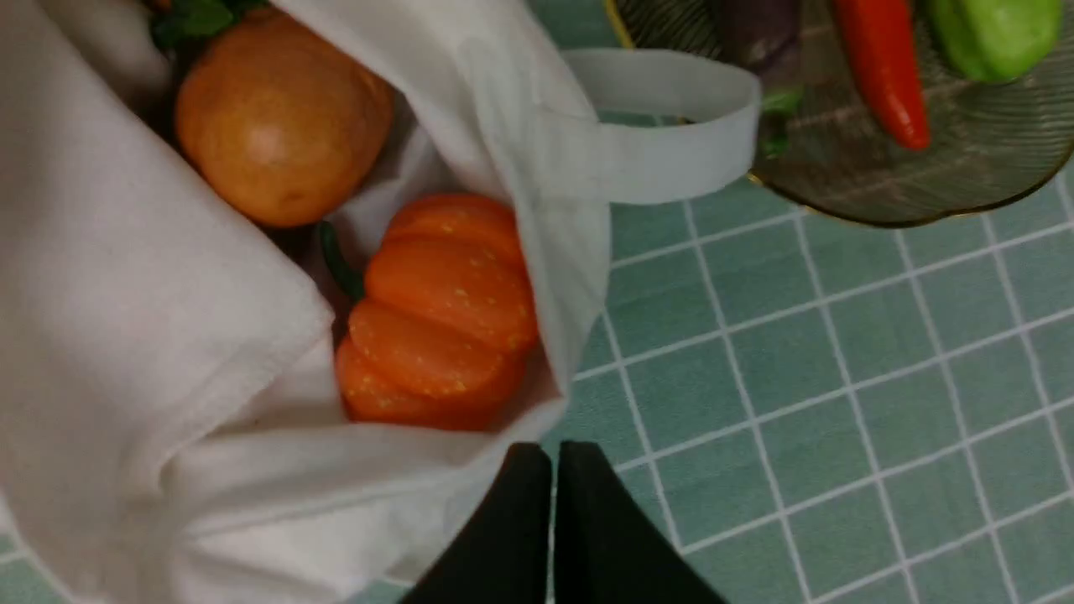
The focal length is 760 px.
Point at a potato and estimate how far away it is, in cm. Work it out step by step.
Location: (280, 117)
Endpoints: (224, 199), (333, 46)
Span in pixels = √((333 - 224)² + (199 - 46)²) = 188 px
Physical span ≈ 5.4 cm
Distance from the camera = focal length · physical span / span in pixels = 760 · 5.4 / 188 = 21.8 cm
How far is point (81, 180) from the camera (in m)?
0.189
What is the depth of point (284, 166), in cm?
20.9
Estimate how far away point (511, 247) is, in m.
0.222
